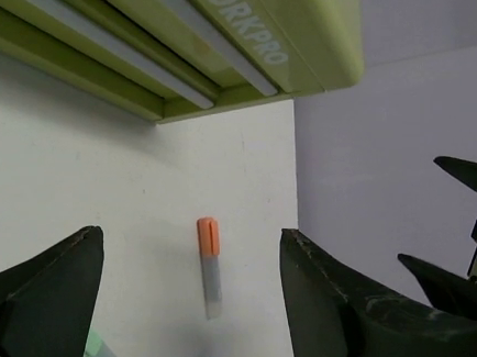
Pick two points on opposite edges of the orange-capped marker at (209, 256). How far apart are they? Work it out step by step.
Actual span ≈ 12.4 cm
Edge pixels: (206, 217), (216, 317)
Apparent span = √((216 − 206)² + (317 − 217)²) = 100 px
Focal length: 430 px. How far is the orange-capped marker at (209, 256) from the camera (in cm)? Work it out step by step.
Depth = focal length × actual span / apparent span = 430 × 12.4 / 100 = 53.3 cm
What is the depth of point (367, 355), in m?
0.069
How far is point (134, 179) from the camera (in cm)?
40.9
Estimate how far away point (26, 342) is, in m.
0.087
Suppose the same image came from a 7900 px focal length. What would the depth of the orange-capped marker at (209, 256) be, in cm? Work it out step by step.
Depth = focal length × actual span / apparent span = 7900 × 12.4 / 100 = 979.6 cm
